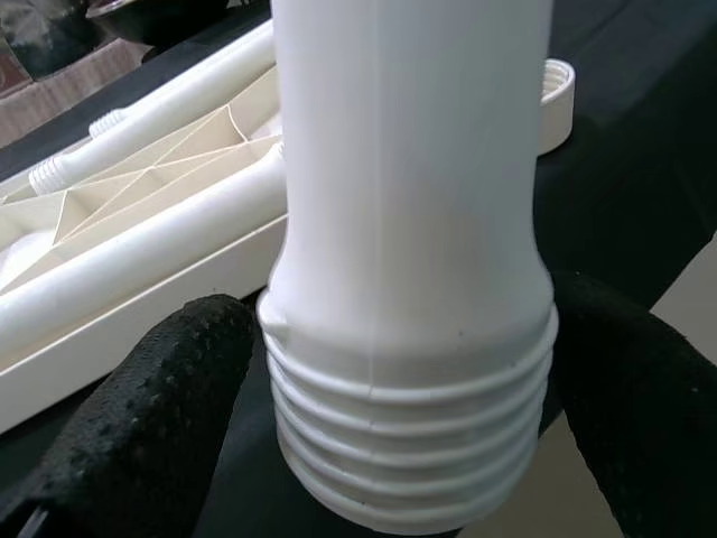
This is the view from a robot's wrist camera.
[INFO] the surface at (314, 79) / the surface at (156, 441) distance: 5.3 cm.
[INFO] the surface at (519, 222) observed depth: 6.4 cm.
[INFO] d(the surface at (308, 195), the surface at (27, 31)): 128.3 cm.
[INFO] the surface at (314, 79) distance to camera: 6.2 cm.
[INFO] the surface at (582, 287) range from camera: 8.4 cm.
